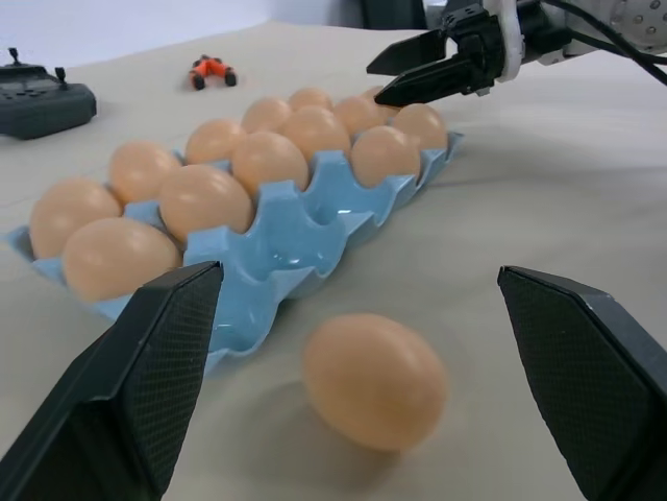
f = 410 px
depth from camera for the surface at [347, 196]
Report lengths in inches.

9.6

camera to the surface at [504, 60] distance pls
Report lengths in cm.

28.2

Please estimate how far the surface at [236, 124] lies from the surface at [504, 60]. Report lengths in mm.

190

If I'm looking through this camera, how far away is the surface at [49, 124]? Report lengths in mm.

393

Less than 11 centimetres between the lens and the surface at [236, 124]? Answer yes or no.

no

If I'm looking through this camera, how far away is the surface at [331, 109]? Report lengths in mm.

301

